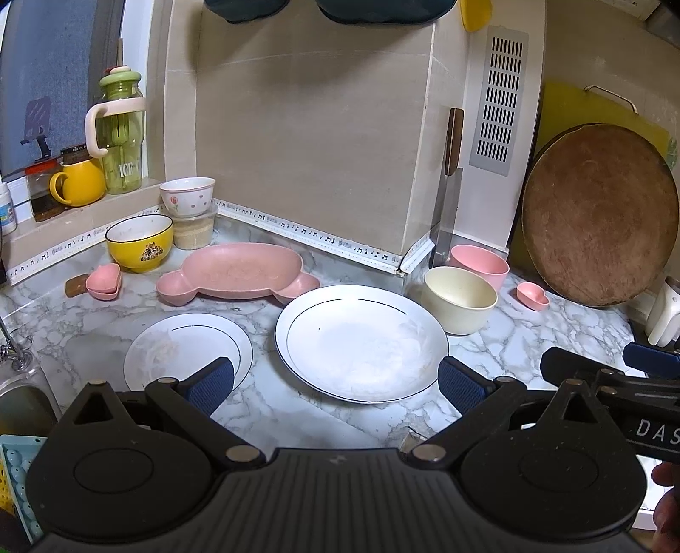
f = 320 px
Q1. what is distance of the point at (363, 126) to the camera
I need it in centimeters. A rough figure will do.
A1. Approx. 40 cm

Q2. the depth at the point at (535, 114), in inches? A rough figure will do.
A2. Approx. 17 in

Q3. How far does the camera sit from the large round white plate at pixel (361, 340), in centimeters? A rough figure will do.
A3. Approx. 40 cm

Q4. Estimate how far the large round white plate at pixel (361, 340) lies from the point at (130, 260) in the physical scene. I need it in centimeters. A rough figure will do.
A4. Approx. 40 cm

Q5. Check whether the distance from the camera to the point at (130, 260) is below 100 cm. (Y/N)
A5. Y

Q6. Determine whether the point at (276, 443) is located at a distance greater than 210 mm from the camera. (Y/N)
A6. Y

